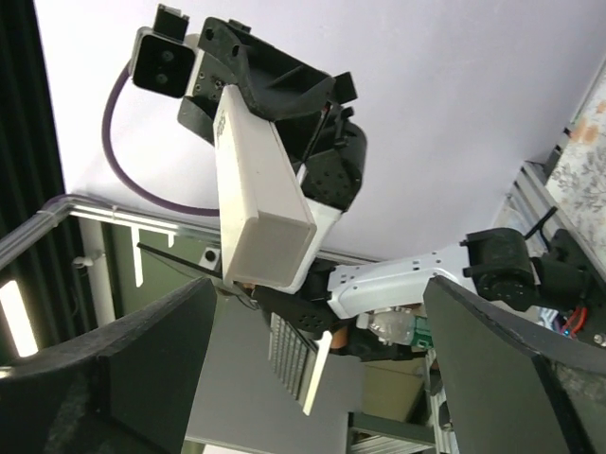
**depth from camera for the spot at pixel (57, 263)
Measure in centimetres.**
approx. 285.9 centimetres

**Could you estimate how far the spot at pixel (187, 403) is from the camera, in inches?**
approx. 4.7 inches

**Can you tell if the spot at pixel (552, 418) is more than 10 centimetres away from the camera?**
no

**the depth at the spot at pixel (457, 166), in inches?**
approx. 30.0 inches

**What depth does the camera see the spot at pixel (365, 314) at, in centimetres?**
approx. 84.0 centimetres

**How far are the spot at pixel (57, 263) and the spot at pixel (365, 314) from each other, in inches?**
approx. 106.8 inches

